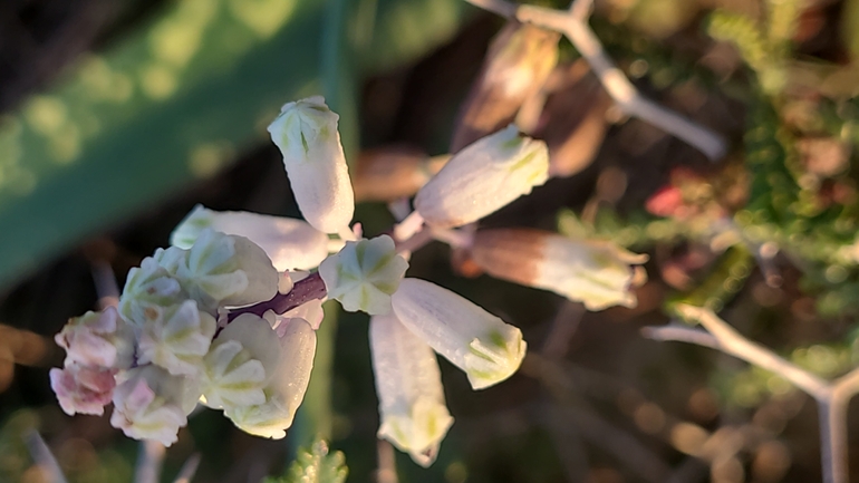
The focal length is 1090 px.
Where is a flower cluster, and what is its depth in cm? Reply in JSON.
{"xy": [257, 262], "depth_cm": 7.2}
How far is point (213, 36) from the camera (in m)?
0.113
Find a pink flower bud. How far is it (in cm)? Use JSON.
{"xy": [98, 340], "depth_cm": 6.7}
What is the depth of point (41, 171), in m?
0.117
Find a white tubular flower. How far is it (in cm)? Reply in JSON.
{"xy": [562, 264], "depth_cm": 9.2}
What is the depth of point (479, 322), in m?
0.079
